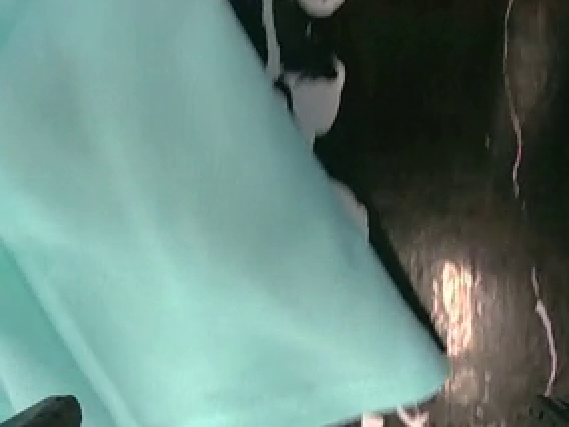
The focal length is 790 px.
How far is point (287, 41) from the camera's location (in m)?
0.209

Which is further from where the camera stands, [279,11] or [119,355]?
[119,355]

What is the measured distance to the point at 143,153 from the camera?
0.664 ft

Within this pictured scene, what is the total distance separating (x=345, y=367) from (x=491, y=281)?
0.048m

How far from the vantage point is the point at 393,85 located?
20.8 cm

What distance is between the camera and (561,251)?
0.213 meters

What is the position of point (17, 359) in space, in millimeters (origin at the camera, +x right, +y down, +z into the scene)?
(-76, 42, 221)

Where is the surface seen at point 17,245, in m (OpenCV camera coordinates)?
(-0.074, 0.009, 0.220)

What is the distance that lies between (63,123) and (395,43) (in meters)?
0.086

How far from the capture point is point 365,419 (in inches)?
9.31

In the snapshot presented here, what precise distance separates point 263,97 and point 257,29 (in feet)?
0.080

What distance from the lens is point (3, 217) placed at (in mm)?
218

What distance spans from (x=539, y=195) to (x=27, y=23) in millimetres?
137

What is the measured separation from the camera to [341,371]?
21.7 centimetres

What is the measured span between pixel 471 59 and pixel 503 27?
11mm

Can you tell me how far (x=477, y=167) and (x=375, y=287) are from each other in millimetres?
42

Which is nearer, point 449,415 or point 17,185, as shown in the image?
point 17,185

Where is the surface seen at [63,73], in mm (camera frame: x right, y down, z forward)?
(-53, -33, 196)

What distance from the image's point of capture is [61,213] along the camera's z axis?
0.214 meters

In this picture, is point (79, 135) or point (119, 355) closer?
point (79, 135)

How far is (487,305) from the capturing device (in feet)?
0.723
